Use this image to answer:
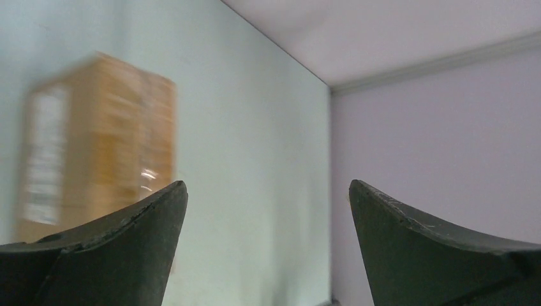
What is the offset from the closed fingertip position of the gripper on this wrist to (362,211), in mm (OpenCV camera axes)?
(45, 10, -20)

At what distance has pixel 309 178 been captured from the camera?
809 mm

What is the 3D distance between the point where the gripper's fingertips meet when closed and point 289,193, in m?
0.581

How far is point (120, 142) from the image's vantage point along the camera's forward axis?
226 mm

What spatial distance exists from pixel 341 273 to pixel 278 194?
41.2 cm

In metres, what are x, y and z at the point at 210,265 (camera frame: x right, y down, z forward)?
(-0.114, 0.205, 0.500)

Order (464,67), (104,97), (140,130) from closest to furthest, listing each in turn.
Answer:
(104,97) → (140,130) → (464,67)

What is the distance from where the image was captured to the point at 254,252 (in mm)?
595

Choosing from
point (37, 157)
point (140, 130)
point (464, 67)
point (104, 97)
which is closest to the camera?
point (104, 97)

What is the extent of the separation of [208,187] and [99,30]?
0.298 metres

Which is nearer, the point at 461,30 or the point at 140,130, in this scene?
the point at 140,130

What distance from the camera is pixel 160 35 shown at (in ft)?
1.522

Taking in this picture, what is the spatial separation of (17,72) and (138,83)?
0.187 m

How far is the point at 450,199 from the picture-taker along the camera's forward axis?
0.740 metres

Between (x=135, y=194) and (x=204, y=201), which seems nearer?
(x=135, y=194)

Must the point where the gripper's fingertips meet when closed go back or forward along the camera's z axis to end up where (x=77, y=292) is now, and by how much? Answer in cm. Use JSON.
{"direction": "back", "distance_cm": 8.3}

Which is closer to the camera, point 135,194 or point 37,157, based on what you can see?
point 135,194

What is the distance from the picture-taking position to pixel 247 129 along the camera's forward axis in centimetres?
61.5

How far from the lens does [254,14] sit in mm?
635

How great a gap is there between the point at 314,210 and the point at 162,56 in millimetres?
579

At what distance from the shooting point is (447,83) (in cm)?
79.1

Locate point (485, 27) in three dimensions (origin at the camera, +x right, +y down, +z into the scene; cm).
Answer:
(51.6, -30.6, 65.9)

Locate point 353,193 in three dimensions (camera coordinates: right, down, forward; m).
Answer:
(0.042, 0.021, 0.143)

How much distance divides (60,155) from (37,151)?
2.56 inches

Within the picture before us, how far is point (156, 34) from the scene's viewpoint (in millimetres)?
458

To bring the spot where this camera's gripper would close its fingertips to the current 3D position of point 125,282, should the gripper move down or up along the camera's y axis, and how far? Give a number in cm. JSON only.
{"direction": "down", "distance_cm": 2.4}

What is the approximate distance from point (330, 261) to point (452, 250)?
0.871 meters
